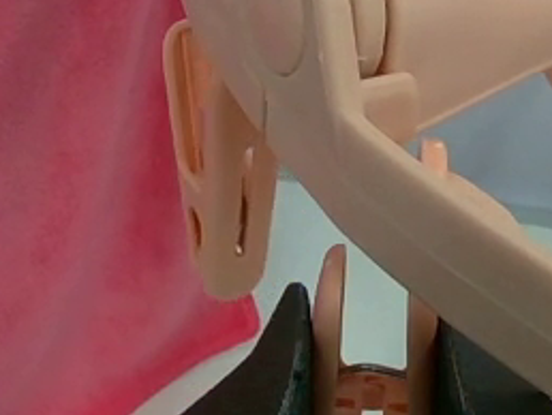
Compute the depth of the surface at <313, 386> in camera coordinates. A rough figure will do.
The camera is 0.12 m from the surface at <313, 386>.

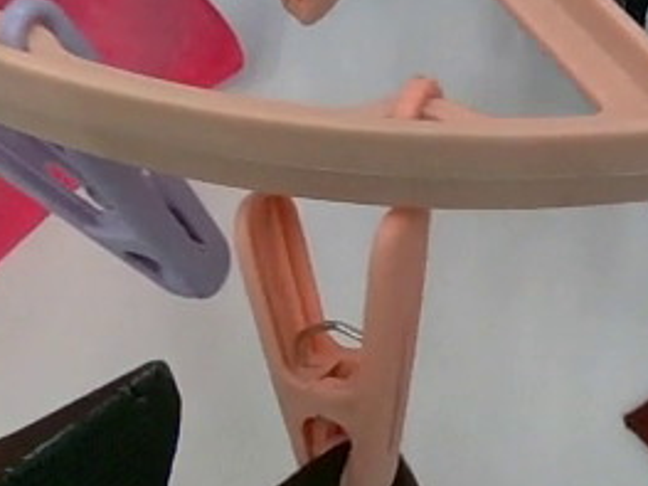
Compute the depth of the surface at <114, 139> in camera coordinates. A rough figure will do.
The camera is 0.13 m from the surface at <114, 139>.

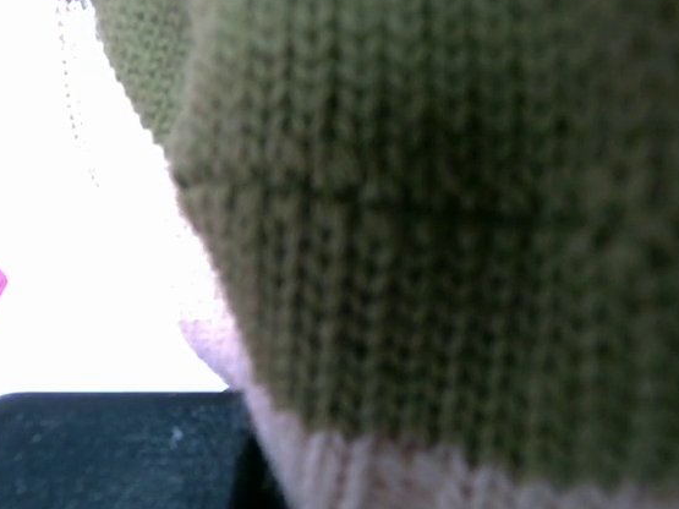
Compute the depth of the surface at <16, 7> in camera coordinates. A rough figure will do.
The camera is 0.46 m from the surface at <16, 7>.

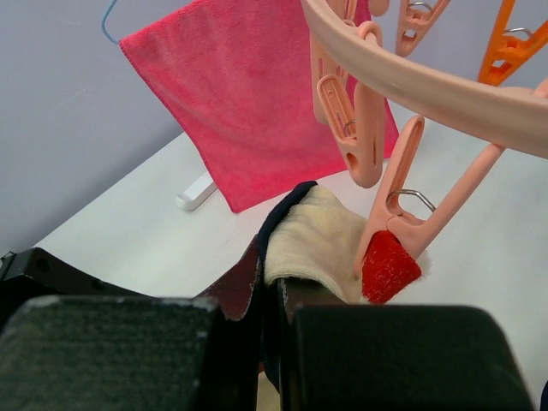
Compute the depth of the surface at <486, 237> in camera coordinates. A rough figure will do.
The camera is 0.41 m from the surface at <486, 237>.

